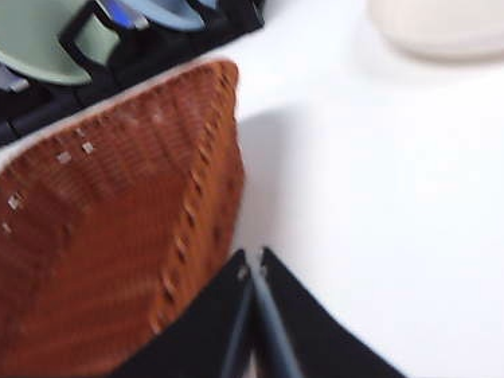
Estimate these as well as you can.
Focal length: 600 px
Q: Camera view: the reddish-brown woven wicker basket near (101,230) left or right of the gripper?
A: left
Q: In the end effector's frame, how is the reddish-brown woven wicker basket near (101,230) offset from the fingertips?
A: left by 10.3 centimetres / down by 13.0 centimetres / forward by 25.0 centimetres
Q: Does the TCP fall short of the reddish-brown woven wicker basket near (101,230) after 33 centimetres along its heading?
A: no
